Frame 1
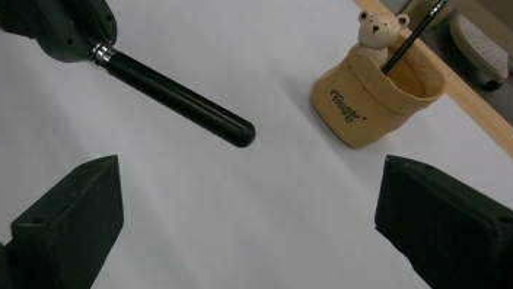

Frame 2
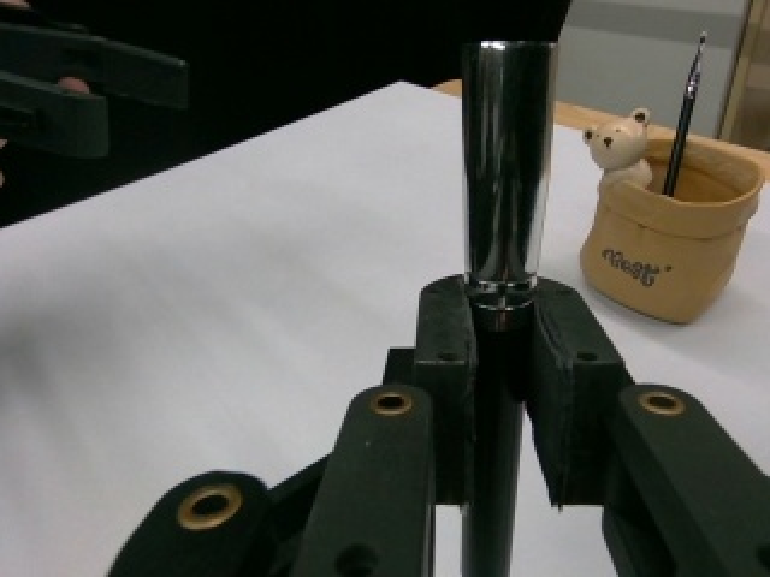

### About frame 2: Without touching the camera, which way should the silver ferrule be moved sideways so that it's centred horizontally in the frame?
left

